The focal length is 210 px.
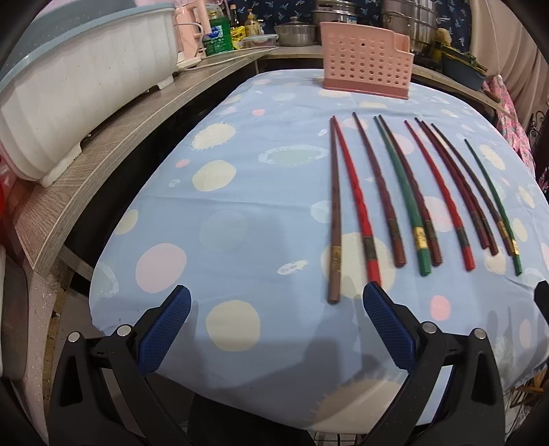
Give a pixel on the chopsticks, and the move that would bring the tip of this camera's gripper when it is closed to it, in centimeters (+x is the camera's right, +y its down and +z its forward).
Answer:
[419,237], offset (11.3, -2.3, 0.7)

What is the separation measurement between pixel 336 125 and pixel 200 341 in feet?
0.909

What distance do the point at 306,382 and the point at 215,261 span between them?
10.5 cm

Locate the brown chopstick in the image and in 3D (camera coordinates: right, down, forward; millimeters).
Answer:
(334, 219), at (47, -2, 162)

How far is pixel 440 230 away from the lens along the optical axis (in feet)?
0.465

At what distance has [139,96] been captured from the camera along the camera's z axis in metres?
0.324

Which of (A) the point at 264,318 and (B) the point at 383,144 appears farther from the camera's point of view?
(B) the point at 383,144

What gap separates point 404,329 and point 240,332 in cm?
9.4

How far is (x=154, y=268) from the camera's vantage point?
150 mm

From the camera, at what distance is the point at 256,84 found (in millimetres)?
407

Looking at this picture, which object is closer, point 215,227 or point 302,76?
point 215,227

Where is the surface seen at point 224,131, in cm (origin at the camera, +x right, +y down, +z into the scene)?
(-7.1, -12.8, 27.1)

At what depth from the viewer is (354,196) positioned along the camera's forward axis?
174mm

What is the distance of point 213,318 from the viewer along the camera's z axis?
123 millimetres

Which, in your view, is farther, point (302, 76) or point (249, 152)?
point (302, 76)

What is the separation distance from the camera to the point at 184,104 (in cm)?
25.7

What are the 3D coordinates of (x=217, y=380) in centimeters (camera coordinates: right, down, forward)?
(-3.5, 9.6, 9.8)

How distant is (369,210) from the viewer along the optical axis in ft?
0.539

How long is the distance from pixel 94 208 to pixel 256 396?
59.6cm
